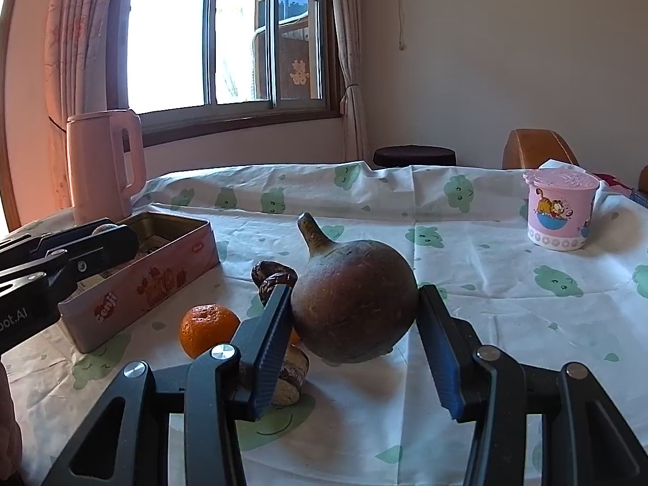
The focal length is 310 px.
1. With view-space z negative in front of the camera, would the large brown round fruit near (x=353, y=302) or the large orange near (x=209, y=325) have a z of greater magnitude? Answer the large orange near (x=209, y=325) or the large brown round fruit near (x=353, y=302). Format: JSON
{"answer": "the large orange"}
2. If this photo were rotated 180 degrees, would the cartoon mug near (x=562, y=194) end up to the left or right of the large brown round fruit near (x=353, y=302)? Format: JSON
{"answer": "left"}
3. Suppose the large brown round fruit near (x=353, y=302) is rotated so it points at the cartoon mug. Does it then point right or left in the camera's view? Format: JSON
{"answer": "right"}
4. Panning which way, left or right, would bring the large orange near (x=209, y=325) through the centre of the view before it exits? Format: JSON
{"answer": "left"}
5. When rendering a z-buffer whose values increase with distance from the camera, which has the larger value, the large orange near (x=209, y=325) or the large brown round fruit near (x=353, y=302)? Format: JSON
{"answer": "the large orange"}
